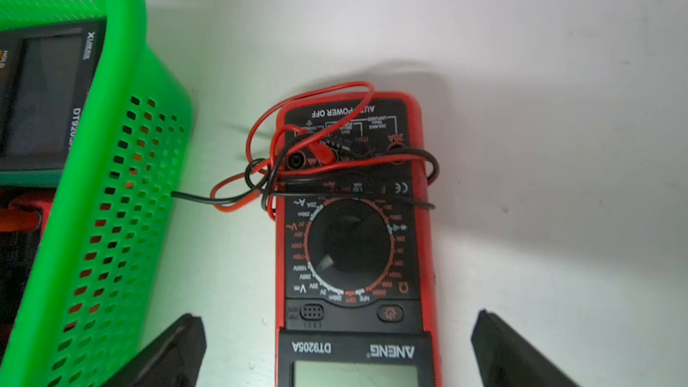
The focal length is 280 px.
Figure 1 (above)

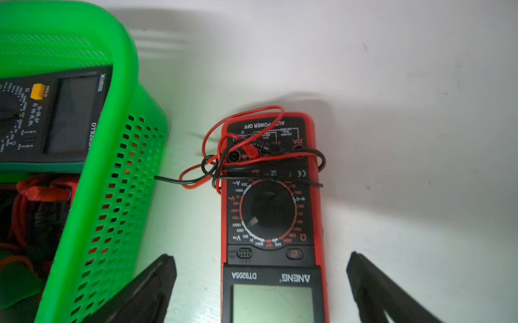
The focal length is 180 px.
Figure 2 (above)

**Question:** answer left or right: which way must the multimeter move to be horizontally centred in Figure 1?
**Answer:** Right

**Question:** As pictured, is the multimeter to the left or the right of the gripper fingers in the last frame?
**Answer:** Left

